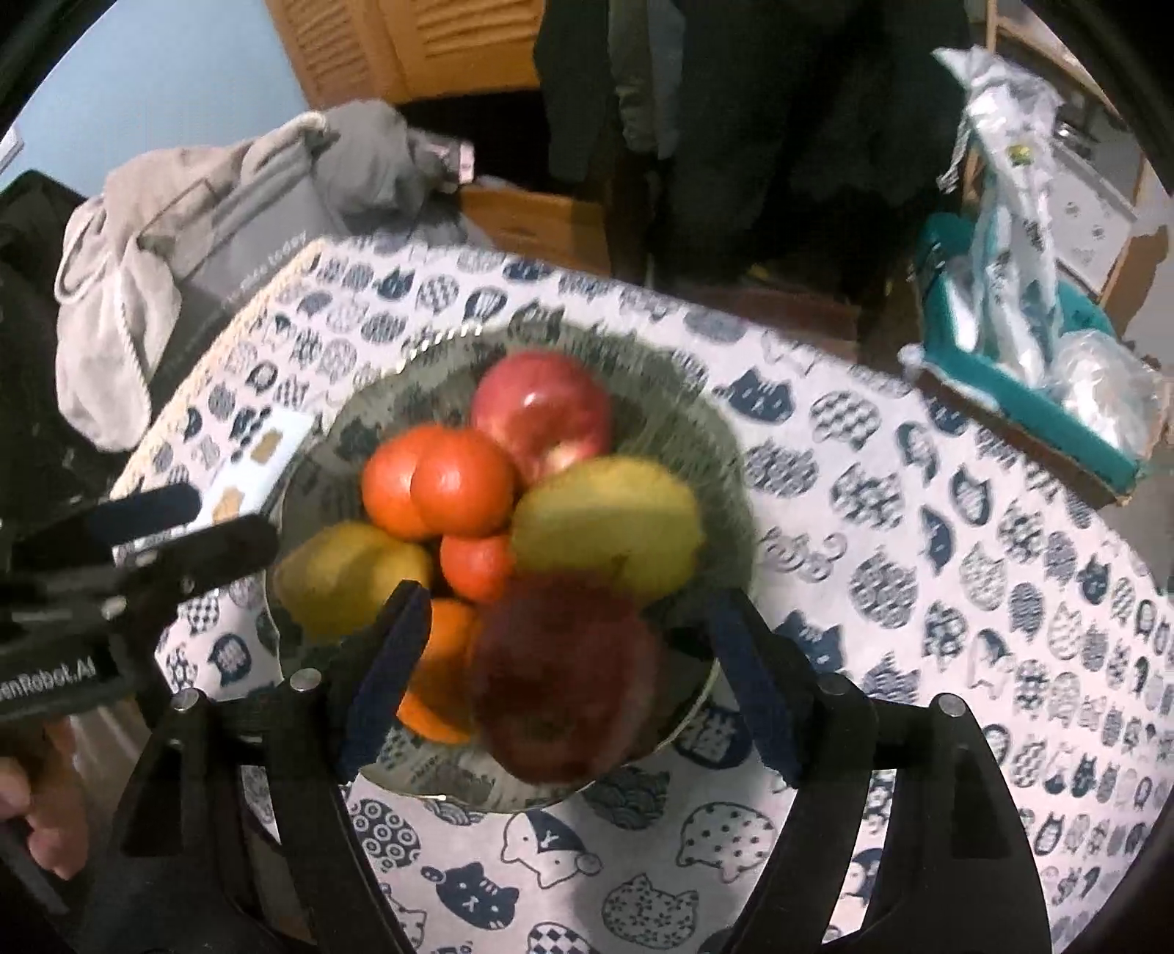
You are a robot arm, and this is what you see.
in camera coordinates (x right, y up, z forward), what is the position of the tangerine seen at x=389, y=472? use cm.
=> (-8.7, 0.1, 20.9)
